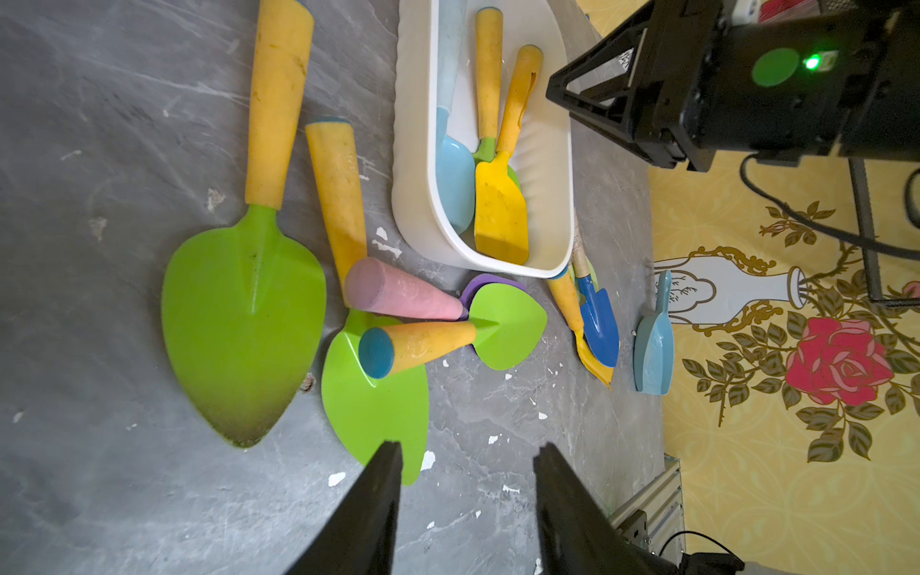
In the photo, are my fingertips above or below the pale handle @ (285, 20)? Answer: below
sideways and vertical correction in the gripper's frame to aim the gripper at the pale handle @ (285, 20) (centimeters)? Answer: left 8.8 centimetres; up 12.4 centimetres
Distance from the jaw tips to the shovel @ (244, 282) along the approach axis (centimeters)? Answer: 8.9 centimetres
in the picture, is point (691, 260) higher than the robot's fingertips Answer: yes
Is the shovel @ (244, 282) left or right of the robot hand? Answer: left
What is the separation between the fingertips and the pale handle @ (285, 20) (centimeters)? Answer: 20.5 centimetres
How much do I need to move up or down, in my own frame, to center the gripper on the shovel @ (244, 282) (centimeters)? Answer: up 1.0 centimetres
